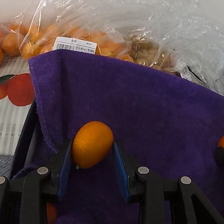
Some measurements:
<question>What's the straight distance from the spot at 108,199 over to the oval orange kumquat at pixel 92,147 (millimetres)? Leave out the unit.</question>
<answer>53</answer>
<question>The mango-print mat at pixel 1,93: more than 70 millimeters from the lens or not?</question>
<answer>Yes.</answer>
<question>The purple towel at pixel 142,103 — depth (millimetres)? Leave out the unit.</question>
<answer>177</answer>
